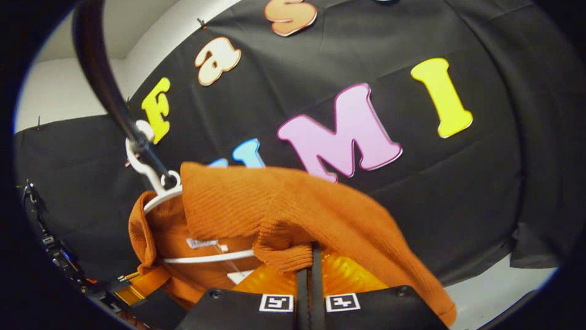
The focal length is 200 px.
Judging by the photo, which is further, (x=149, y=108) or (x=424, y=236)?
(x=149, y=108)

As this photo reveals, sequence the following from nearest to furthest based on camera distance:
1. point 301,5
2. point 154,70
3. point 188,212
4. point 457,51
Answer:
point 188,212
point 457,51
point 301,5
point 154,70

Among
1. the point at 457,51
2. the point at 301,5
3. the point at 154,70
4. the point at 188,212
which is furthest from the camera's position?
the point at 154,70

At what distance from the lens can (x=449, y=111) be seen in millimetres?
473

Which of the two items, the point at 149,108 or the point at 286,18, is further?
the point at 149,108

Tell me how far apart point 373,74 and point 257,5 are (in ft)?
2.060

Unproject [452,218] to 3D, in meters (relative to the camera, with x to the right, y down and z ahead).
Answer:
(0.603, 0.253, 0.554)

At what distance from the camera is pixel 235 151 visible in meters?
0.725

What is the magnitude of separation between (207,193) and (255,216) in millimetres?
37

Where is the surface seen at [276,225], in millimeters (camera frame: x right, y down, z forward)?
(-10, 40, 109)

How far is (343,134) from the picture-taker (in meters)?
0.596

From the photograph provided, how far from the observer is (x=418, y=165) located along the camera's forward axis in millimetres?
547

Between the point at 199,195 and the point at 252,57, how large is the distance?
0.706 metres

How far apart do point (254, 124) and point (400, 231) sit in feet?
2.271

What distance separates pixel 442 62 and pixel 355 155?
0.493 m

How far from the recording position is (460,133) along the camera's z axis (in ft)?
1.561

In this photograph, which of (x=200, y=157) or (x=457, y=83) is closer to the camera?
(x=457, y=83)

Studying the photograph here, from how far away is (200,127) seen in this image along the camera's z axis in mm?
753

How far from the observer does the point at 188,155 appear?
801mm

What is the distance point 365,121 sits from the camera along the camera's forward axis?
1.862 feet

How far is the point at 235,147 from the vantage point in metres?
0.722

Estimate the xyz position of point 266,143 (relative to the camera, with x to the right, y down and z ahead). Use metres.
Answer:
(-0.092, -0.085, 0.683)

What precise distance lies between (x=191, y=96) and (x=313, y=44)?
565 mm
